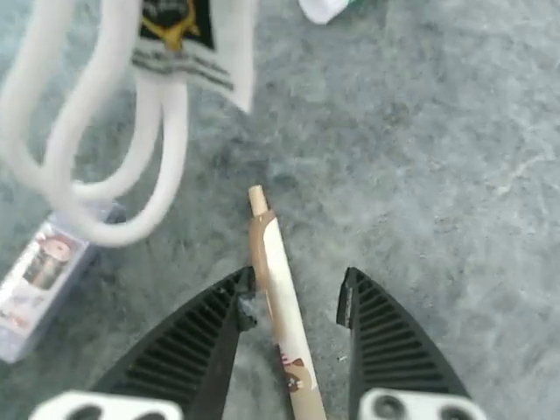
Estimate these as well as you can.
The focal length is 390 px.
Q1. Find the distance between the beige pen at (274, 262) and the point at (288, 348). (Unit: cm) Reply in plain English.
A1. Close to 3.2 cm.

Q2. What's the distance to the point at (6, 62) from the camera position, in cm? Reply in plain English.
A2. The point at (6, 62) sits about 15.4 cm away.

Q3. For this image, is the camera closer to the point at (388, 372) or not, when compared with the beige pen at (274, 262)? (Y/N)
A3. Y

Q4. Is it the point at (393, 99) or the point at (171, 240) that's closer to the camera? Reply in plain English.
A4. That would be the point at (171, 240).

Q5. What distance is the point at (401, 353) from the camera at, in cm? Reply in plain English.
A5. About 9.1 cm from the camera.

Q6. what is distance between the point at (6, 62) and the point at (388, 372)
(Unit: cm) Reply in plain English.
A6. About 17.6 cm apart.

